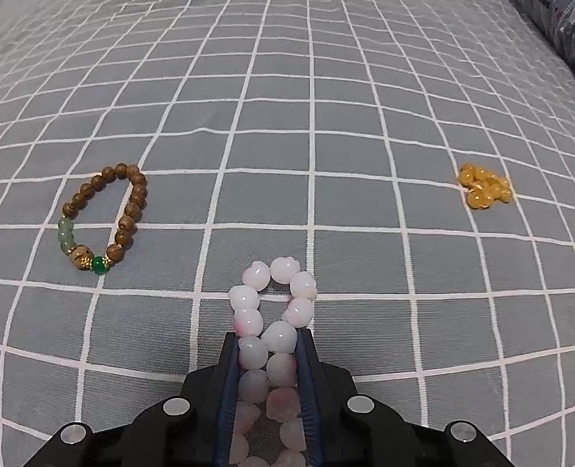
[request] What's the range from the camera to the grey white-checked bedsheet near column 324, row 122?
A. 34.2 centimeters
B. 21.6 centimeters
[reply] B
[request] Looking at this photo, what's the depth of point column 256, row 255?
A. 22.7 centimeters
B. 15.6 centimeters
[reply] B
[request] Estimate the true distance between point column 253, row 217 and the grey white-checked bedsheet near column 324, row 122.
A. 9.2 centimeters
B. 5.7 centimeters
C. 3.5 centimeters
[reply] A
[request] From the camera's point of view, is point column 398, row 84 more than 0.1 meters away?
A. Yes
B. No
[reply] A
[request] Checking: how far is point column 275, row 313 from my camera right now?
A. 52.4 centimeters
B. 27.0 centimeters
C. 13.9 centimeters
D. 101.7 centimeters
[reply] C
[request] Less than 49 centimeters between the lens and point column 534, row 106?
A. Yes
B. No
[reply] A
